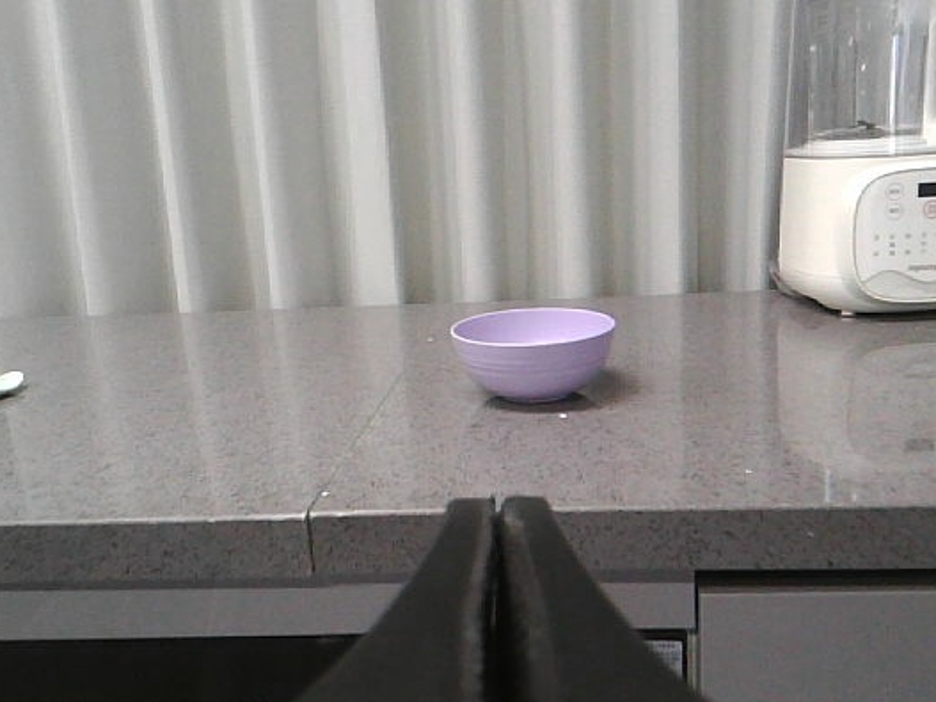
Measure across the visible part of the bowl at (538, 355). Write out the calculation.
True size ≈ 11.4 cm
Endpoints: (459, 355), (606, 355)
Size in the image = 606 - 459 = 147 px
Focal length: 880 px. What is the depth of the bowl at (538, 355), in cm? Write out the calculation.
Distance from the camera = focal length · true size / size in the image = 880 · 11.4 / 147 = 68.2 cm
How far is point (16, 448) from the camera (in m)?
0.665
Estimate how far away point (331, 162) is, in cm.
114.7
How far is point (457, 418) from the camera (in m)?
0.671
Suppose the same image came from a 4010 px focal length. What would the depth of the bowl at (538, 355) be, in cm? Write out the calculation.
Distance from the camera = focal length · true size / size in the image = 4010 · 11.4 / 147 = 311.0 cm
